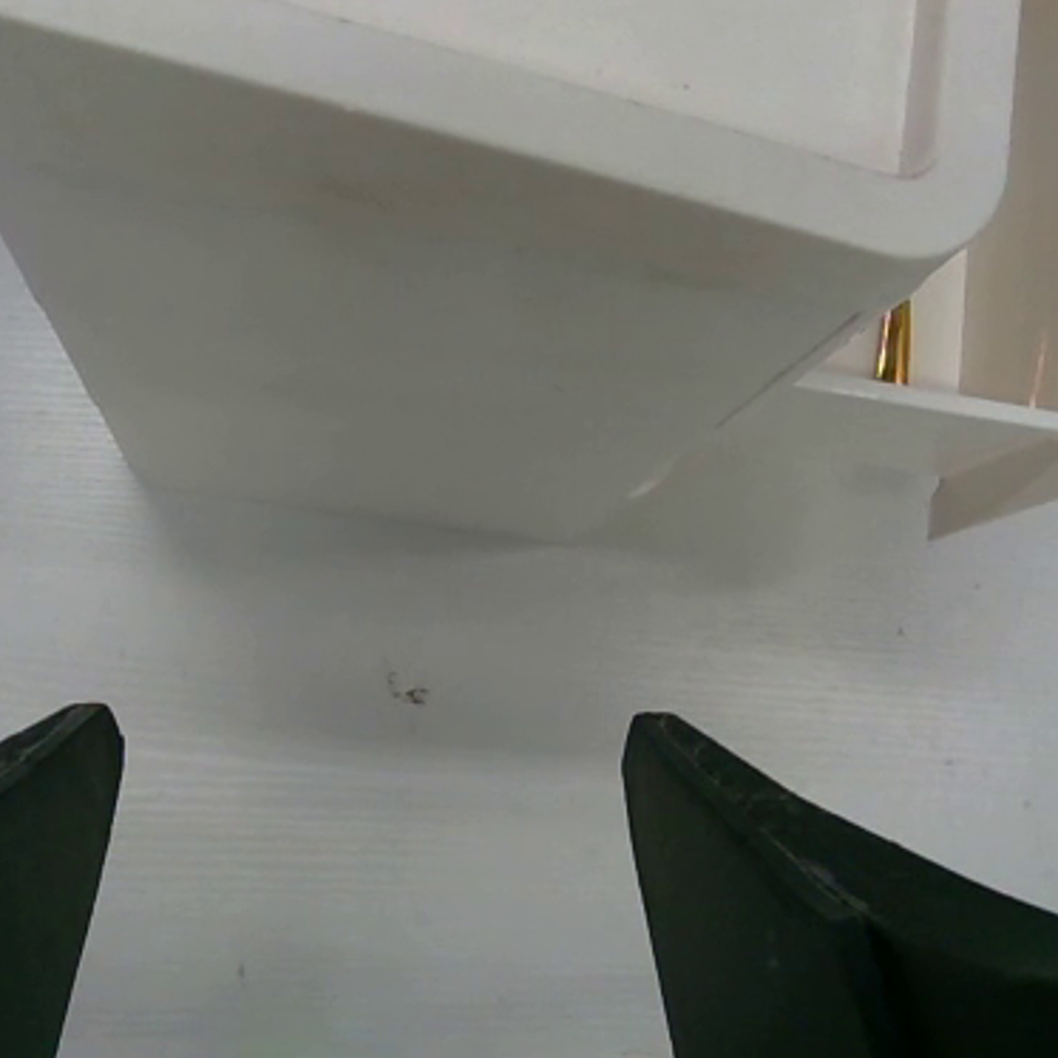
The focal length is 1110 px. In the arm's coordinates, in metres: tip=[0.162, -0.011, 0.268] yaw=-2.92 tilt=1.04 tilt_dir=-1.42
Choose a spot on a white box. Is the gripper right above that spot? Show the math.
White box: pixel (452, 276)
Spot straight below the gripper: (311, 756)
Gap right in the image ≈ 0.019 m
Gap up in the image ≈ 0.089 m
Image right, in the arm's axes = (cos(yaw), sin(yaw)) = (cos(-2.92), sin(-2.92)) = (-0.976, -0.220)
Image up, in the arm's axes = (-sin(yaw), cos(yaw)) = (0.220, -0.976)
Move = gap right · image right + gap up · image up = 0.019 · (-0.976, -0.220) + 0.089 · (0.220, -0.976) = (0.001, -0.091) m
Target = tip + move = (0.162, -0.011) + (0.001, -0.091) = (0.163, -0.102) m
Distance to move = √(0.001² + (-0.091)²) = 0.091 m
Lined up (within 0.02 m)? 0.091 ≥ 0.02, so no
